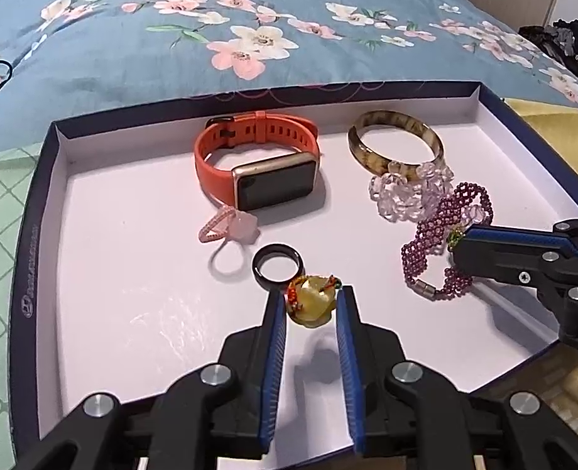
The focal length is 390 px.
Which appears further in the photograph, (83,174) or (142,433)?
(83,174)

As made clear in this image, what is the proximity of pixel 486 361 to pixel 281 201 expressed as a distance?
4.93 inches

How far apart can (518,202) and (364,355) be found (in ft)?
0.614

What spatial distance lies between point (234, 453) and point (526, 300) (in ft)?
0.540

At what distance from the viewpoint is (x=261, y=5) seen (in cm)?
63.9

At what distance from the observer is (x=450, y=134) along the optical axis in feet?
0.838

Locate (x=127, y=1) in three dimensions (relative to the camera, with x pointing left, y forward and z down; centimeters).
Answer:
(26.0, 48.8, -35.8)

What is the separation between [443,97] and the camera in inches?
10.03

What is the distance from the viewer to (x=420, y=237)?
0.599ft

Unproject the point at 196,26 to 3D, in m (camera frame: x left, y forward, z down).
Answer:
(0.125, 0.448, -0.272)

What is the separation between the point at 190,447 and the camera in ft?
0.201

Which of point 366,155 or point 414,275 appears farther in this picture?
point 366,155

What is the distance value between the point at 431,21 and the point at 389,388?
871 millimetres

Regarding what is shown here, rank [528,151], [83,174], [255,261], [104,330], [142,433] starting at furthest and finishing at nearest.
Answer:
[528,151]
[83,174]
[255,261]
[104,330]
[142,433]

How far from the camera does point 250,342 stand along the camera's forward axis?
3.91 inches

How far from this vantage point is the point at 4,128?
313 millimetres

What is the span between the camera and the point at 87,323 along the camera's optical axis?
0.146 m

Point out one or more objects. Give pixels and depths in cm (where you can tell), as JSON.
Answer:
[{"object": "blue floral quilt", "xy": [212, 3]}, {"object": "white-lined tray", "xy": [117, 298], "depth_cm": 15.5}, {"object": "orange watch", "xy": [262, 166], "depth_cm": 17.6}, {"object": "pink ring", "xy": [230, 229]}, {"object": "clear bead bracelet", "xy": [409, 188]}, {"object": "yellow pendant", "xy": [312, 298], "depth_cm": 12.7}]
